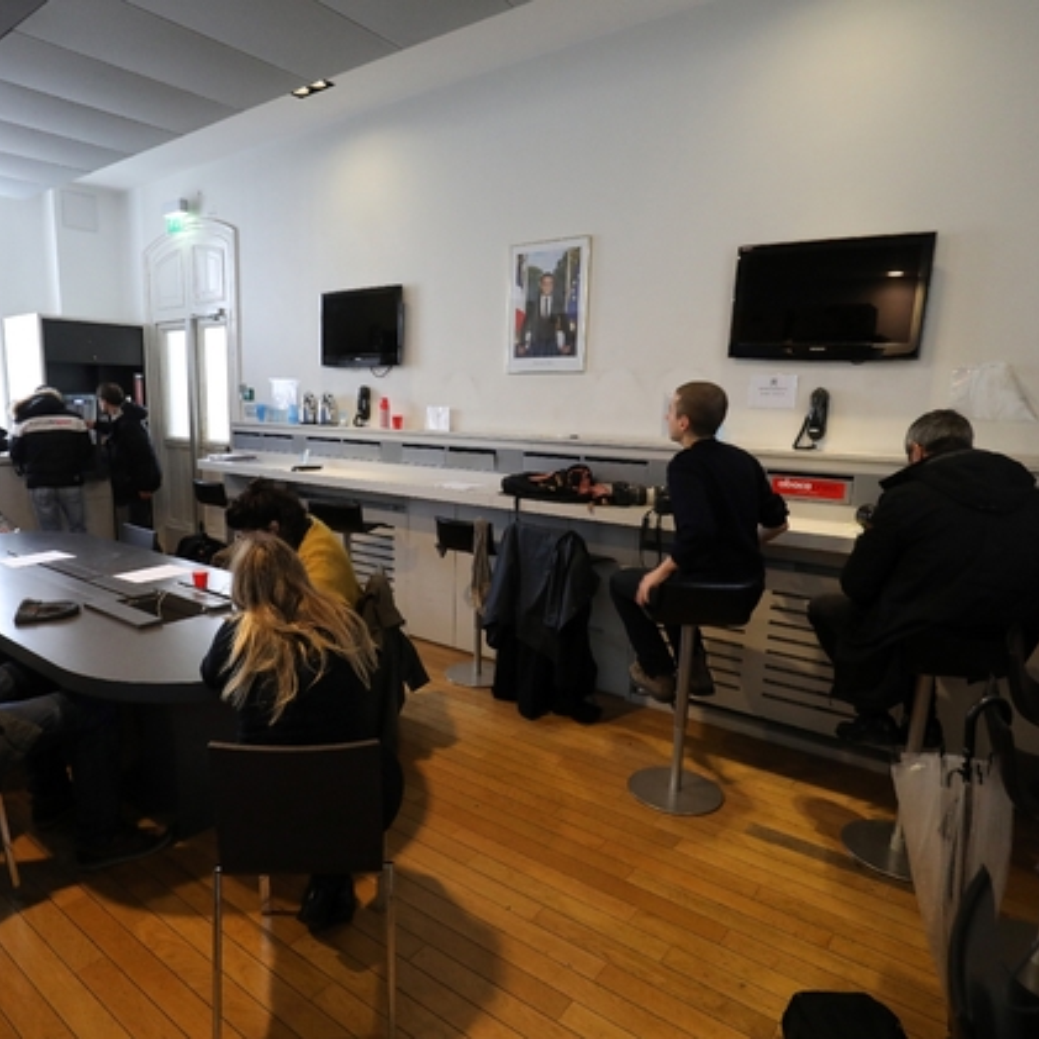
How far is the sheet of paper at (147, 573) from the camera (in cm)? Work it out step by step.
Edge pixels: (120, 580), (185, 567)
True size parallel to the image plane: about 27.0 cm
Size in pixels = sqrt((185 - 120)^2 + (580 - 567)^2) = 66 px
Focal length: about 720 px
Depth = focal length * true size / size in pixels = 720 * 27.0 / 66 = 294.5 cm
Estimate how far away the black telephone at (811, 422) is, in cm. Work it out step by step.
Edge pixels: (825, 387), (803, 450)
True size parallel to the image plane: about 29.5 cm
Size in pixels = sqrt((825 - 803)^2 + (450 - 387)^2) = 67 px
Depth = focal length * true size / size in pixels = 720 * 29.5 / 67 = 317.0 cm
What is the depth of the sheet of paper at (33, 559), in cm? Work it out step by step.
Edge pixels: (1, 563), (72, 554)
True size parallel to the image plane: about 31.4 cm
Size in pixels = sqrt((72 - 1)^2 + (563 - 554)^2) = 72 px
Depth = focal length * true size / size in pixels = 720 * 31.4 / 72 = 314.0 cm
